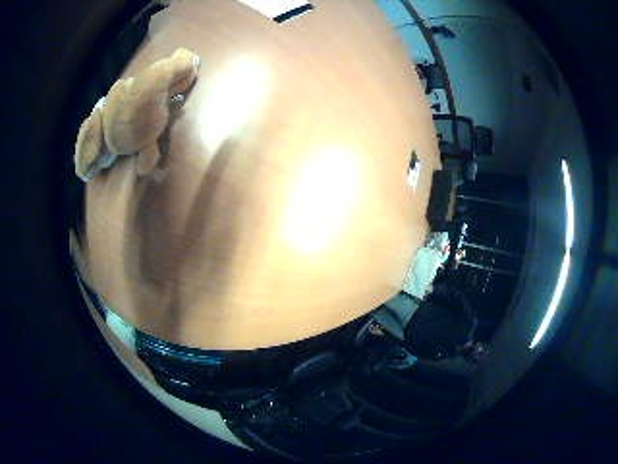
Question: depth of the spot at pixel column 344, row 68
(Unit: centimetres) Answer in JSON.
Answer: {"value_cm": 26.3}

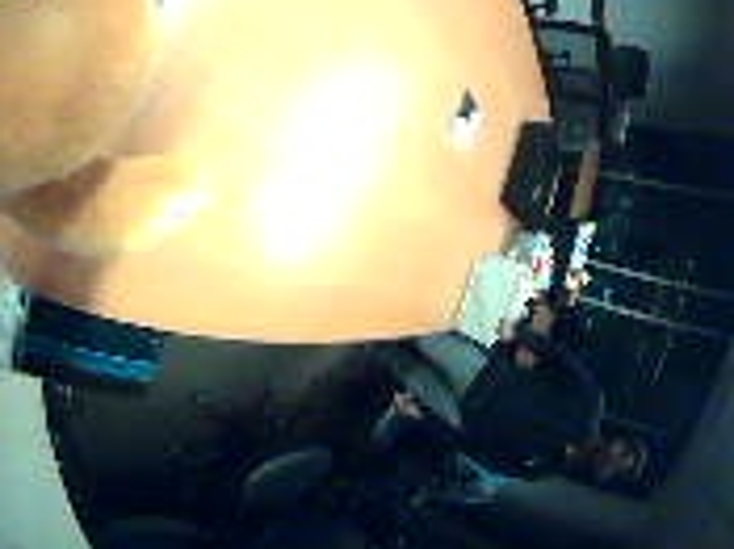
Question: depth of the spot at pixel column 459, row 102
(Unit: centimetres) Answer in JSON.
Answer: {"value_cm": 78.4}

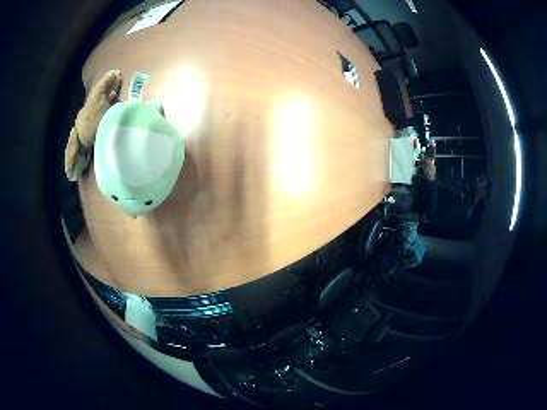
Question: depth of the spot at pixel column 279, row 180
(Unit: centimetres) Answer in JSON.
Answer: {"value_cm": 27.0}

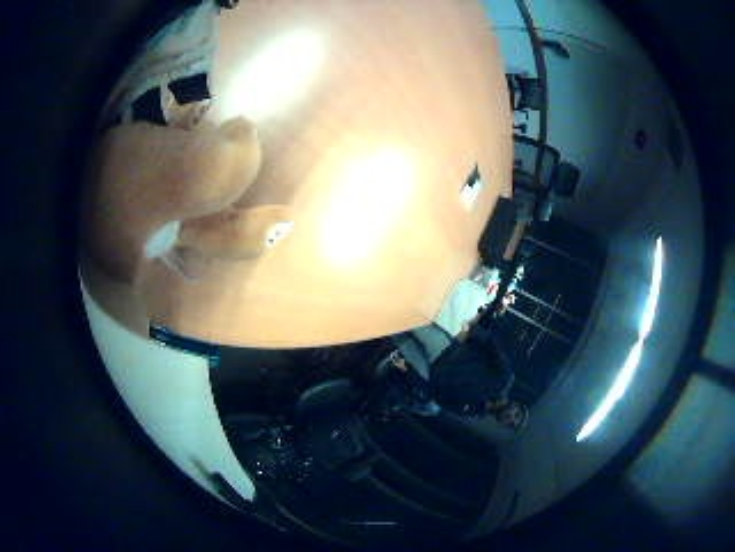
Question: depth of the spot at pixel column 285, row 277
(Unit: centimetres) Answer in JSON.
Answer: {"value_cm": 26.6}

